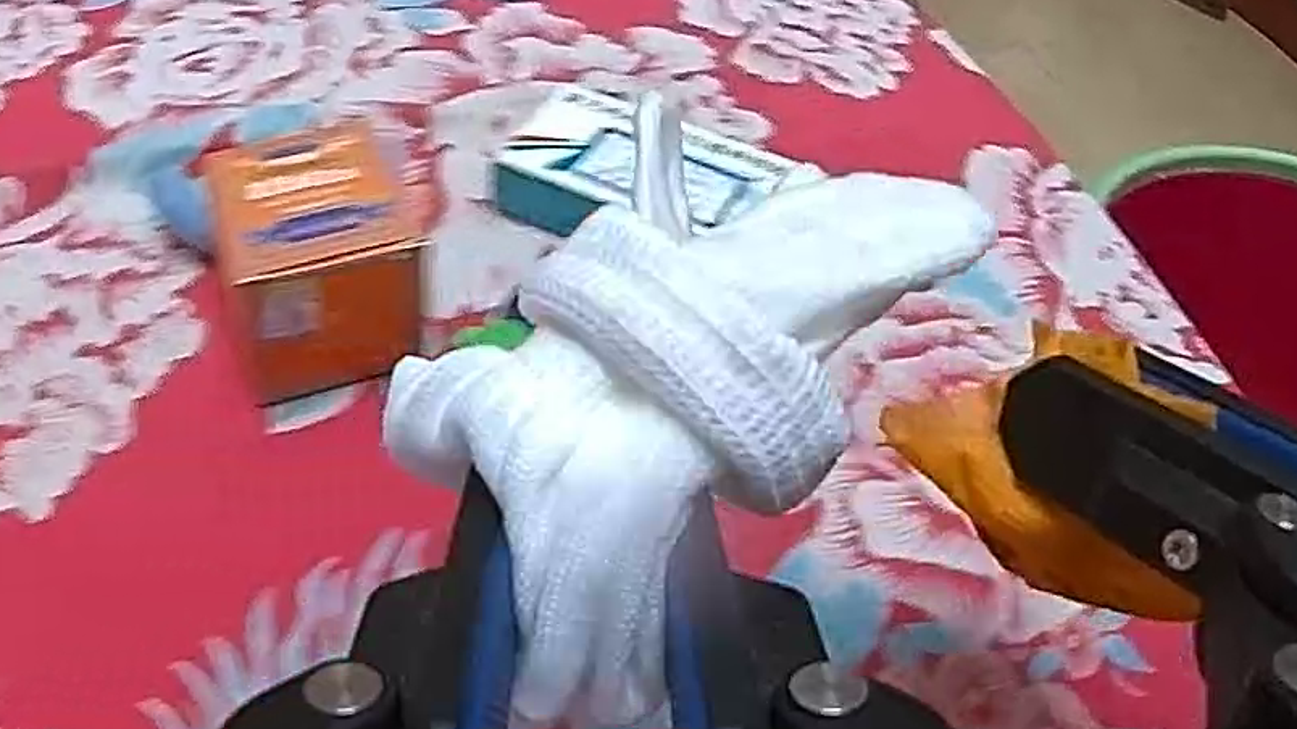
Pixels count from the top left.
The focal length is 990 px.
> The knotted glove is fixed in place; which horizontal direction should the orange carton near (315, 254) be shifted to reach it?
Right.
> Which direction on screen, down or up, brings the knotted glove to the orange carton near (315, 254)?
Up.
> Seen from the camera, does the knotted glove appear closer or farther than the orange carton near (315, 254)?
Closer.
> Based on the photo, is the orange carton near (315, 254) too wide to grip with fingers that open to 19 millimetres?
Yep.
